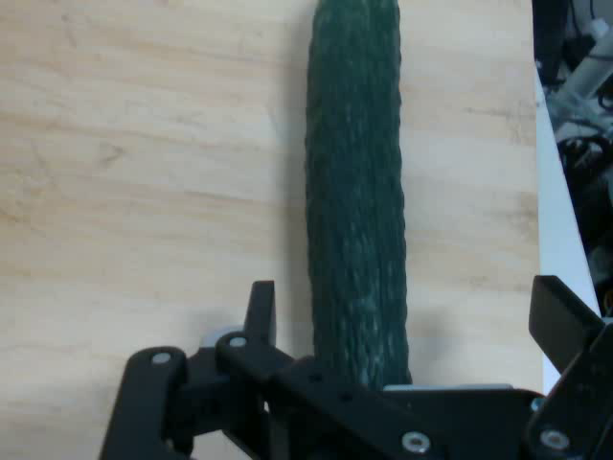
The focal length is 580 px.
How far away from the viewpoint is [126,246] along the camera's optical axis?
237 millimetres

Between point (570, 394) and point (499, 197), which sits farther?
point (499, 197)

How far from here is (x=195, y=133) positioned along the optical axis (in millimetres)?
260

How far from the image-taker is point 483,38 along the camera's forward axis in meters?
0.30

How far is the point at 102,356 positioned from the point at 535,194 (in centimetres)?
19.9

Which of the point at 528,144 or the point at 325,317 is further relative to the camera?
the point at 528,144

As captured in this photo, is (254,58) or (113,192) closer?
(113,192)

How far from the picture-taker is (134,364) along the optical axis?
12.7 centimetres

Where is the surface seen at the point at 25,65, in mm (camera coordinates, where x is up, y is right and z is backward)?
(74, -127, -264)

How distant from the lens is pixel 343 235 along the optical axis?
0.691 ft

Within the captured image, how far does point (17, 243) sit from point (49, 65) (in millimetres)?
87

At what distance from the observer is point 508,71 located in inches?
11.53

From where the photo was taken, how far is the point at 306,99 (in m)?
0.28

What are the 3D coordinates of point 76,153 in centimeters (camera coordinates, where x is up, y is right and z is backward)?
(3.2, -9.9, -25.0)

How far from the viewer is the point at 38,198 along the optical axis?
241 mm

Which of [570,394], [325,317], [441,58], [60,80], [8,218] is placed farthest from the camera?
[441,58]

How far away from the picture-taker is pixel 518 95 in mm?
288

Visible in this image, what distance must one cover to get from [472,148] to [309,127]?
0.09 metres

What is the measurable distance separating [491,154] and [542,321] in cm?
11.7

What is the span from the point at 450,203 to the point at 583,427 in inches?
6.74

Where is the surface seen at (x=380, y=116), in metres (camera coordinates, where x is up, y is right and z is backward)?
(0.045, 0.029, -0.232)

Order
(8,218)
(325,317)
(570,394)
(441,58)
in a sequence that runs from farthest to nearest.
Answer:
(441,58)
(8,218)
(325,317)
(570,394)

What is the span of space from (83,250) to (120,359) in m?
0.05
